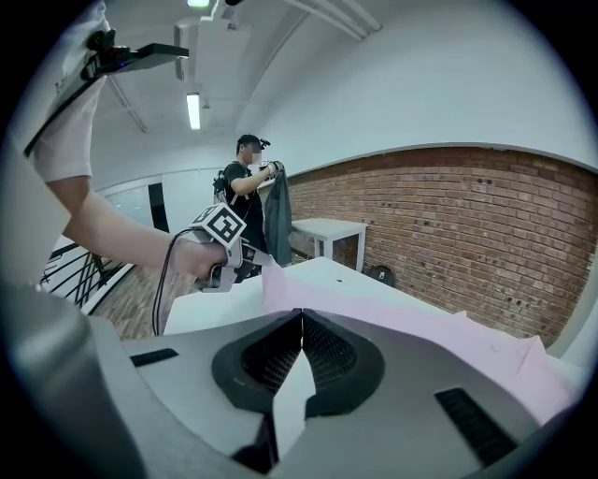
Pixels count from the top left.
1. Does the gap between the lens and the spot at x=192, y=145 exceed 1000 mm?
Yes.
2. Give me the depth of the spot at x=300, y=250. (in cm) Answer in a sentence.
The camera sees the spot at x=300, y=250 at a depth of 252.3 cm.
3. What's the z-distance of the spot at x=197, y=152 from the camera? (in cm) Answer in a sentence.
The camera sees the spot at x=197, y=152 at a depth of 280.7 cm.
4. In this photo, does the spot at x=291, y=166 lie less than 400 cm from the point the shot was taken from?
Yes.
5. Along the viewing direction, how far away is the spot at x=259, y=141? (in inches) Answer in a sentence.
The spot at x=259, y=141 has a depth from the camera of 39.3 in.
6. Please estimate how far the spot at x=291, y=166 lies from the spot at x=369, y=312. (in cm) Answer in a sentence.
As the crow flies, the spot at x=291, y=166 to the spot at x=369, y=312 is 222.8 cm.
